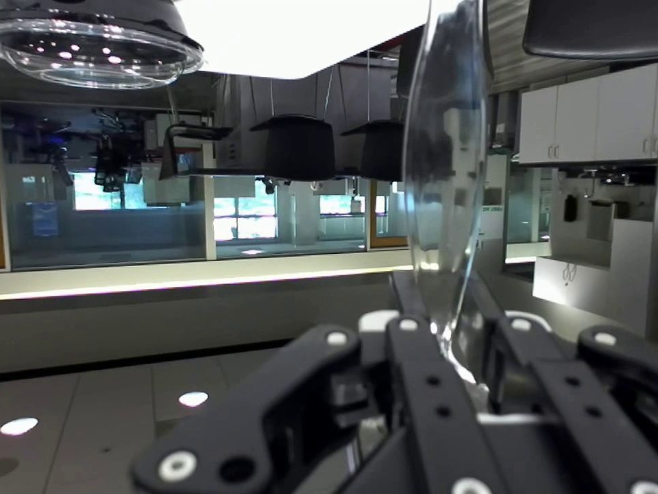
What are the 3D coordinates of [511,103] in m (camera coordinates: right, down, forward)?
(1.819, -1.431, 4.969)

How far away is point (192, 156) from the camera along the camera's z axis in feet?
12.058

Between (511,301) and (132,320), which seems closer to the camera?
(132,320)

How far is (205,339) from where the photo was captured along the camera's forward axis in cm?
447.1

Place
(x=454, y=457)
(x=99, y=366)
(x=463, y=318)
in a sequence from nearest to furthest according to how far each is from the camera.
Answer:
(x=454, y=457) → (x=463, y=318) → (x=99, y=366)

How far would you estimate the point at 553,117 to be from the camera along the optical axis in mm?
4451

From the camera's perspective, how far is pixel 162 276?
523.7 centimetres

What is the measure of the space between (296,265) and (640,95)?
143.21 inches

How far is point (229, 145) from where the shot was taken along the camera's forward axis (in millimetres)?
3239

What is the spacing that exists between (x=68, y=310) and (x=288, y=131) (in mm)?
2521

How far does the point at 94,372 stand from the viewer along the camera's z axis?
3914 millimetres

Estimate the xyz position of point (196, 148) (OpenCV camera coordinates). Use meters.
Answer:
(-0.962, -0.715, 3.685)

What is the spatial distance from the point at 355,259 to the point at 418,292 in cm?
590.2

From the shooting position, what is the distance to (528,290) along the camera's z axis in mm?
5341

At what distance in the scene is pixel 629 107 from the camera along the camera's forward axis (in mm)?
3810

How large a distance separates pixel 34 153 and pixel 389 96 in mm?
3733

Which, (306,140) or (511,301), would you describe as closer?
(306,140)

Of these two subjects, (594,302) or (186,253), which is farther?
(186,253)

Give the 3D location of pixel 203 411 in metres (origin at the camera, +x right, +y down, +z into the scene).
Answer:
(-0.024, 0.031, 0.096)

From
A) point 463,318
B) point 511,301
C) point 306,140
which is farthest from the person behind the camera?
point 511,301

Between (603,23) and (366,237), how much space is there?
551.1 cm

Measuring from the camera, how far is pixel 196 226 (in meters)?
5.758

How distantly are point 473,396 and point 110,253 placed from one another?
5780 millimetres
